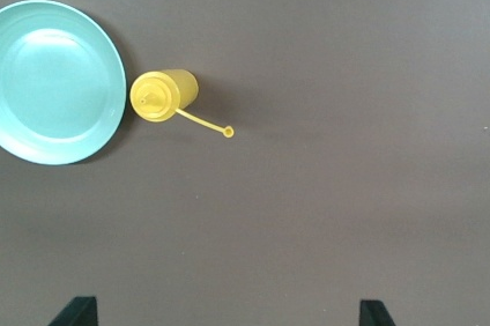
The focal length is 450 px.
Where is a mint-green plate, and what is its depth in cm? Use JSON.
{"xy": [44, 74], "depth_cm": 55.6}
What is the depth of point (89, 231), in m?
0.60
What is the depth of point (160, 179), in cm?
58.5
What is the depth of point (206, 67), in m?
0.55
